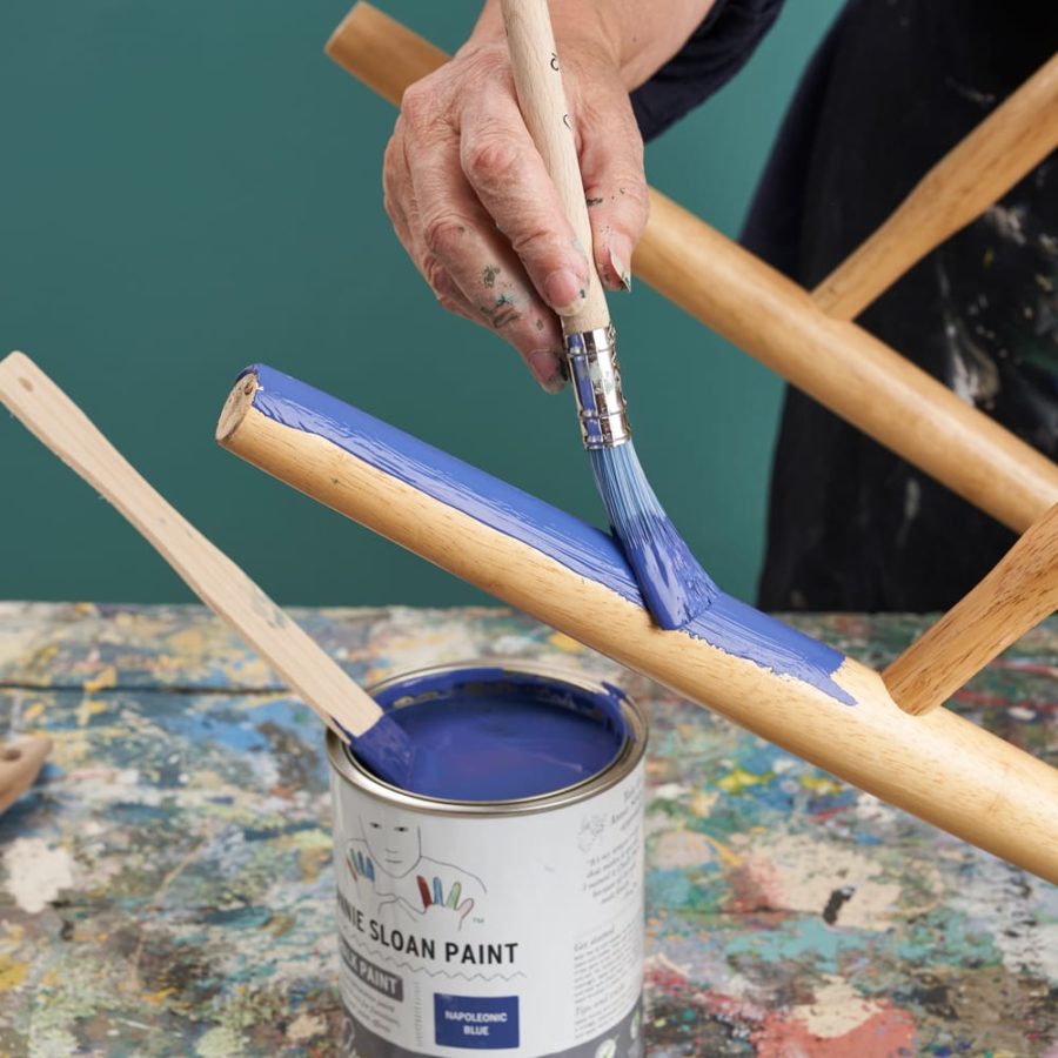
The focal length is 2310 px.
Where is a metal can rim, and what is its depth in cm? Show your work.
Position in the image: (517, 804)
Edge pixels: (332, 767), (647, 734)
Apparent span = √((647 - 332)² + (767 - 734)²) = 317 px
True span ≈ 10.3 cm
Distance = focal length × true span / apparent span = 2310 × 10.3 / 317 = 75.1 cm
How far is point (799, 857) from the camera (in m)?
0.952
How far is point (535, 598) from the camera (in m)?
0.713
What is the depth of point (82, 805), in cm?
99.3
